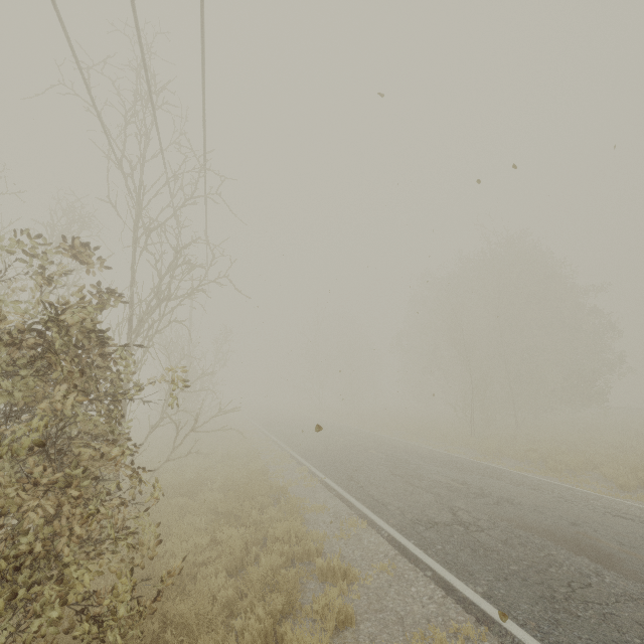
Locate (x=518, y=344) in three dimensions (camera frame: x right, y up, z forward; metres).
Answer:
(14.63, -1.68, 23.95)

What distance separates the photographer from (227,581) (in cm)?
570

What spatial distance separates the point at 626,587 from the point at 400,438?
16.8 metres

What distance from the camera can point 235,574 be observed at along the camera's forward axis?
6352 mm

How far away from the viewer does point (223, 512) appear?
8.81 m

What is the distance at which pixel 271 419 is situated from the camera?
33.5 meters

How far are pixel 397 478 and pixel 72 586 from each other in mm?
9983

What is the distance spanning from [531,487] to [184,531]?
34.1 feet

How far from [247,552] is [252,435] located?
17964 millimetres

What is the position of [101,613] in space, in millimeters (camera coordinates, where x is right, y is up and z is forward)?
(-2635, -3476, 3842)

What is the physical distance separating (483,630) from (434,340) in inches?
1282

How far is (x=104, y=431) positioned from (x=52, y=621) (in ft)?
6.30

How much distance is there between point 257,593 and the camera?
5469mm

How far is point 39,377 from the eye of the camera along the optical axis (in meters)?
3.61

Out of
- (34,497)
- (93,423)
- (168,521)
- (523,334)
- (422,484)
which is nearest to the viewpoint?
(34,497)

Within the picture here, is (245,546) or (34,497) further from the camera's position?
(245,546)

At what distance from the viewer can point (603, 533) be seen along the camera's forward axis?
23.2 feet

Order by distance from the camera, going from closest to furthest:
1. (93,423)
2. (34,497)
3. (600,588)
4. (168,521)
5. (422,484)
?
1. (34,497)
2. (93,423)
3. (600,588)
4. (168,521)
5. (422,484)

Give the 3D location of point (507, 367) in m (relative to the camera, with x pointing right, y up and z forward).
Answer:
(14.92, -3.68, 25.88)

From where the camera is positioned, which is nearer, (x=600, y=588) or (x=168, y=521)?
(x=600, y=588)

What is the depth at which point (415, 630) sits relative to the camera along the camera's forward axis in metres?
4.76

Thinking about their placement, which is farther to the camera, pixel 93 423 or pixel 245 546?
pixel 245 546

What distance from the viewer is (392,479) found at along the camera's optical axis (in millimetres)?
11445
